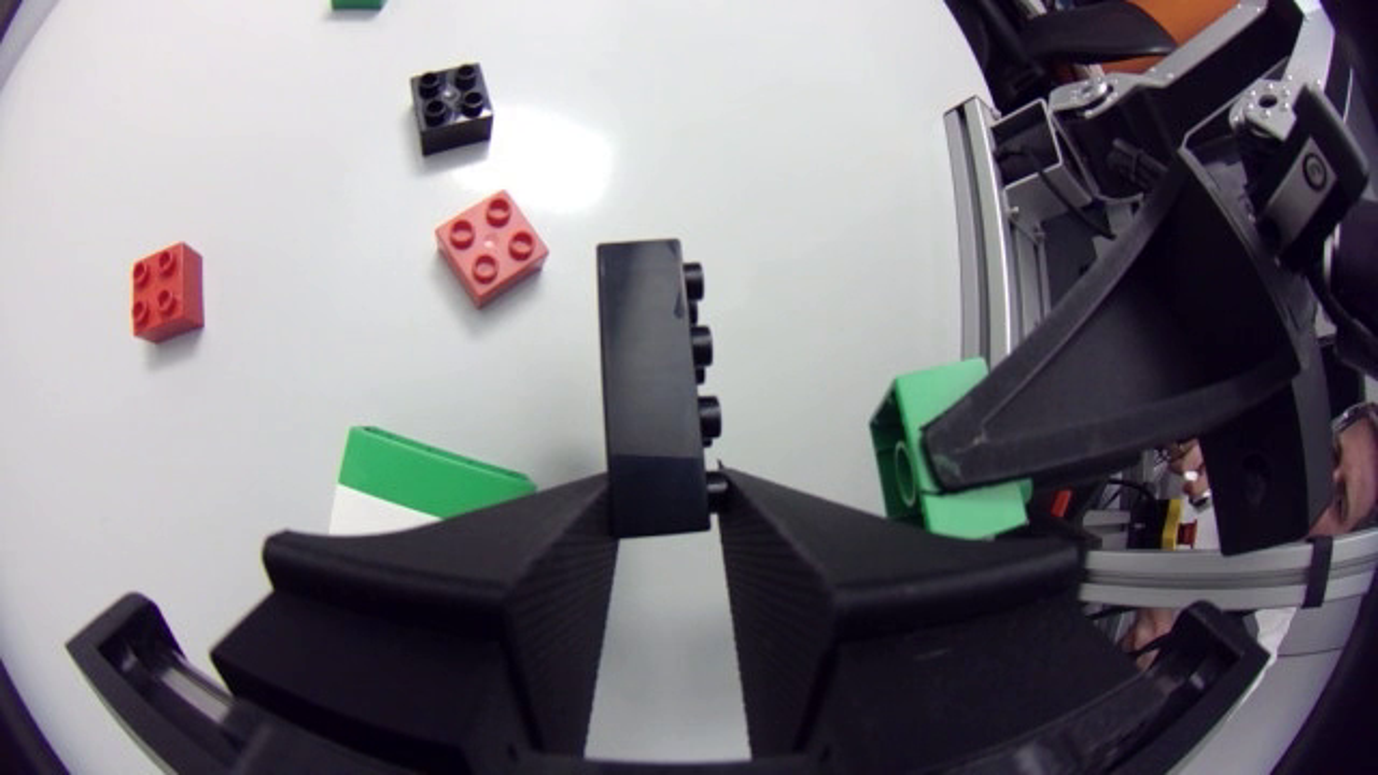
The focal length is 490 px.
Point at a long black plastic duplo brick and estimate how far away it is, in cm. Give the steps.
Position in the image: (651, 375)
Opposite edges: (653, 239), (668, 534)
Apparent size = √((668 − 653)² + (534 − 239)²) = 295 px
True size ≈ 7.1 cm
Depth = focal length × true size / apparent size = 490 × 7.1 / 295 = 11.8 cm
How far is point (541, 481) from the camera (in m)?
0.18
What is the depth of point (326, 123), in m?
0.16
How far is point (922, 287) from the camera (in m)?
0.28
